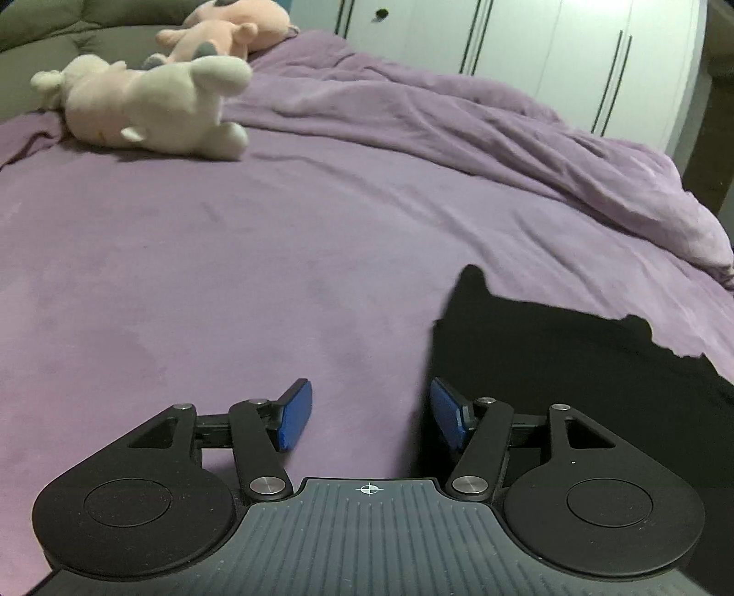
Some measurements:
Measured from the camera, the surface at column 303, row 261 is 0.255 meters away.
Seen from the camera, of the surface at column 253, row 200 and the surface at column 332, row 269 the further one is the surface at column 253, row 200.
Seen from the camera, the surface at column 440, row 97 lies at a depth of 0.580 meters.
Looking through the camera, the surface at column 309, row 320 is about 0.208 meters away.
